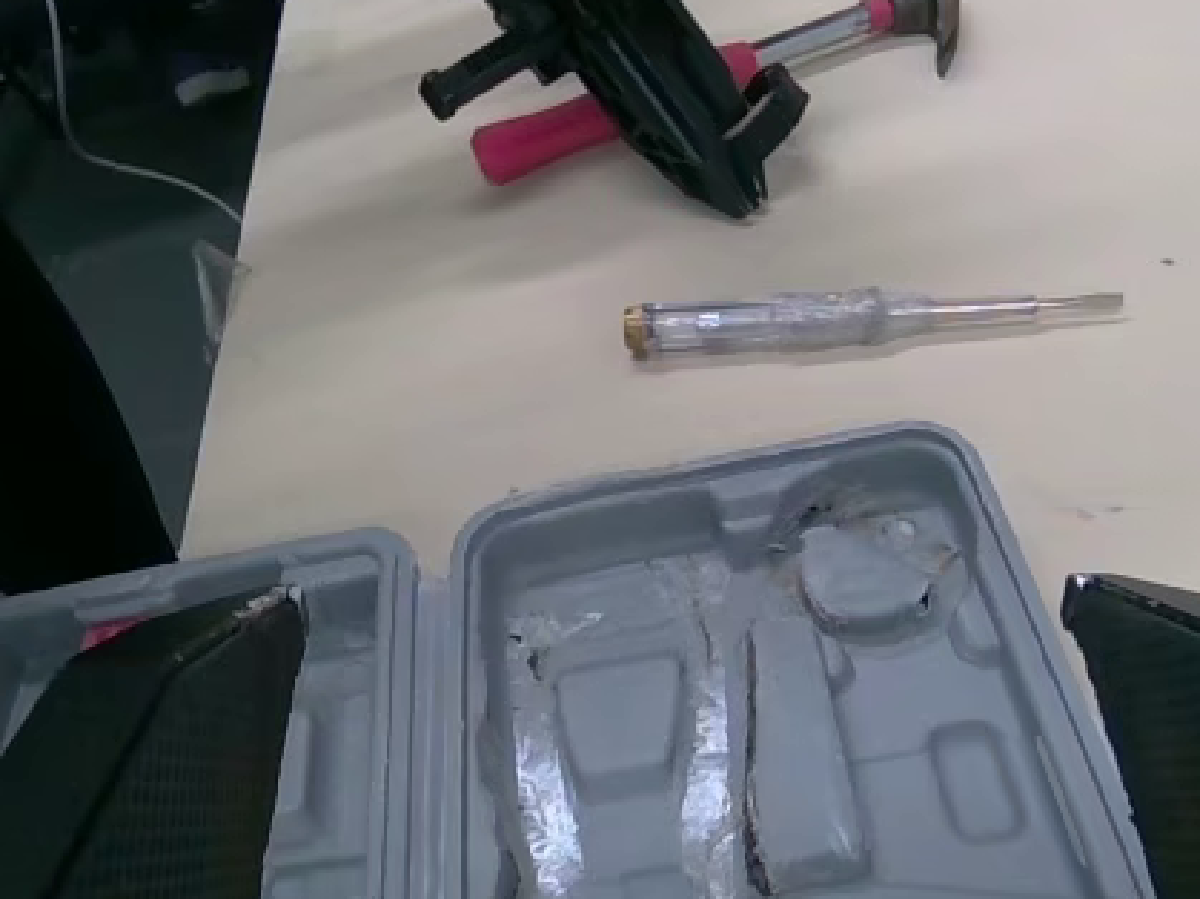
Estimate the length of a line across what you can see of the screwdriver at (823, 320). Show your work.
Real size: about 13.0 cm
Opposite edges: (625, 335), (1122, 299)
Size in the image = sqrt((1122 - 625)^2 + (335 - 299)^2) = 498 px
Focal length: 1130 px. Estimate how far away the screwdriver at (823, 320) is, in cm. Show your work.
Distance from the camera = focal length * real size / size in the image = 1130 * 13.0 / 498 = 29.5 cm
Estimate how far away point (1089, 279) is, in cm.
30.0
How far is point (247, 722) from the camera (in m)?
0.09
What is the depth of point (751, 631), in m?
0.24
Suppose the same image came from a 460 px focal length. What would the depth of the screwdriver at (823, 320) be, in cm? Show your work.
Distance from the camera = focal length * real size / size in the image = 460 * 13.0 / 498 = 12.0 cm
